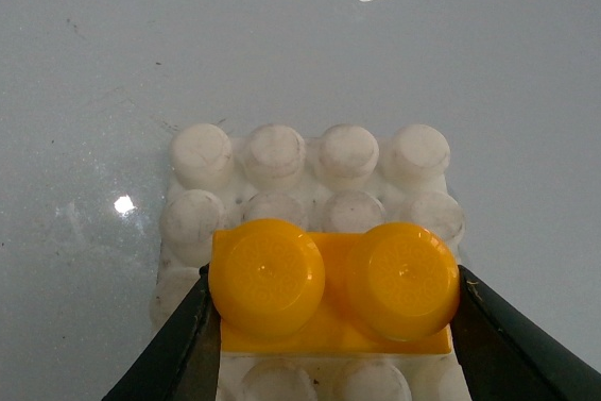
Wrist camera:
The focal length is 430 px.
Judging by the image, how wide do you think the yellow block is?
Around 2.8 centimeters
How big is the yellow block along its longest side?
Around 5.2 centimeters
